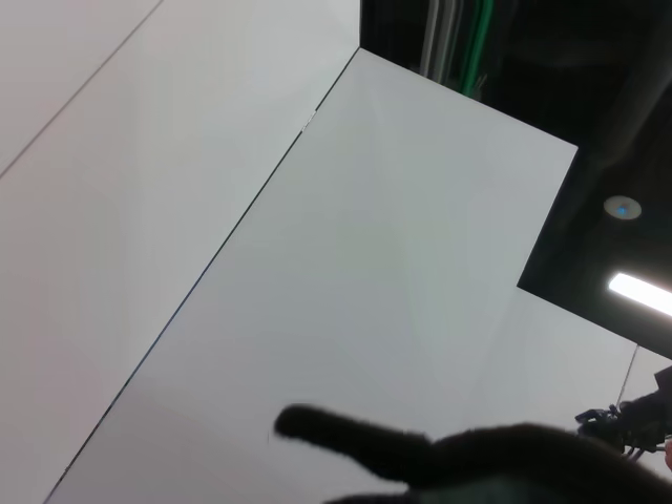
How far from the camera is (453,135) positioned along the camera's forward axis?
96.3cm

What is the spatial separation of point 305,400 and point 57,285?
335 mm

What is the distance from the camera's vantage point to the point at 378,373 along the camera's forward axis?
2.677 ft

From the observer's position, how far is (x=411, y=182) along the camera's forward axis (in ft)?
3.028

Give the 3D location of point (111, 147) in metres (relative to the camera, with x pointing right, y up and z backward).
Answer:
(-0.192, 0.095, -0.571)

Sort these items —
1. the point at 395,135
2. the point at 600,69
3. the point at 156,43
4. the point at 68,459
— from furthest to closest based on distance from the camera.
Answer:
the point at 600,69 → the point at 395,135 → the point at 68,459 → the point at 156,43

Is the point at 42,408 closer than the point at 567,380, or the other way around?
the point at 42,408

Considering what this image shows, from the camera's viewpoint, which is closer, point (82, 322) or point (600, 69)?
point (82, 322)

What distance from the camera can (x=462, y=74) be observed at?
7.930 feet

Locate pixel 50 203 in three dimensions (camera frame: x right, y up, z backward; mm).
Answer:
(-230, 43, -535)

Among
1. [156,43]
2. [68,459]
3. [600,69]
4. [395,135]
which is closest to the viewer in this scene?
[156,43]

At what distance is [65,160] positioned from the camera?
1.733 ft

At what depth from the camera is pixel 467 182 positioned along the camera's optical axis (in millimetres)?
935

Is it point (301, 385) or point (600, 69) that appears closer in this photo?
point (301, 385)

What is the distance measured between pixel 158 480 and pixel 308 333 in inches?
9.66

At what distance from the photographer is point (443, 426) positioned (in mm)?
804

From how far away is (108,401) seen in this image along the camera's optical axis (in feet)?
2.489

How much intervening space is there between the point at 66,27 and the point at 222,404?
0.467 meters

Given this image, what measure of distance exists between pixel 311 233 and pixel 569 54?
207.7 centimetres

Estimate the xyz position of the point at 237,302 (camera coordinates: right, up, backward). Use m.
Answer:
(-0.117, -0.062, -0.821)

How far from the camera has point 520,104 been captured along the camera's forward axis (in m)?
2.757

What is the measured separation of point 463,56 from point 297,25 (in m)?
1.739

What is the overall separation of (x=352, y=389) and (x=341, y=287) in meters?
0.134
